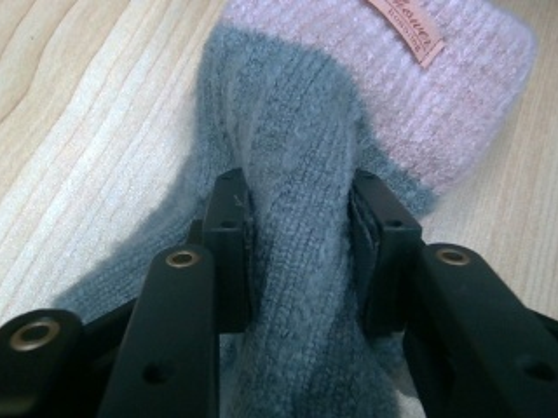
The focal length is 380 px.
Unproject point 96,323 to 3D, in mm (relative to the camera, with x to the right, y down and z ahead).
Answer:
(-33, 21, 68)

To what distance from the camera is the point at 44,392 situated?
0.160ft

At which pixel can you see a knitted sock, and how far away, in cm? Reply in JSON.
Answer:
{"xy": [353, 112], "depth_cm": 10.4}

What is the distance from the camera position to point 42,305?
10.6 centimetres

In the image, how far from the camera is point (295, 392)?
0.078m

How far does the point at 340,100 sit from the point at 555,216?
8.6 cm

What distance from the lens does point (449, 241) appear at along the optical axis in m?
0.121

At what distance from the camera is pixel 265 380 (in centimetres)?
7.8

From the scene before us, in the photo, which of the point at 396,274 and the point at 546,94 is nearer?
the point at 396,274

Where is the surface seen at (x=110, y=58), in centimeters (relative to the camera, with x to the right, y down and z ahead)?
(-6.2, -5.5, 13.6)

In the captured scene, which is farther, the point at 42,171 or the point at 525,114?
the point at 525,114

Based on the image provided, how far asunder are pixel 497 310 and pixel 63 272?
0.110m

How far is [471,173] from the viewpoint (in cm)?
12.7

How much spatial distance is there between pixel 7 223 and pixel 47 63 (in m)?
0.061

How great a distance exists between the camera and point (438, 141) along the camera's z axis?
11.0 cm

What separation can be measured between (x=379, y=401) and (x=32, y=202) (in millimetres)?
114

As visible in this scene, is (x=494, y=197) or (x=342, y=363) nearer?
(x=342, y=363)

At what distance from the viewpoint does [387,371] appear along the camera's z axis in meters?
0.089

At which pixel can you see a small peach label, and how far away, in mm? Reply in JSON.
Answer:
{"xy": [410, 30], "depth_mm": 109}
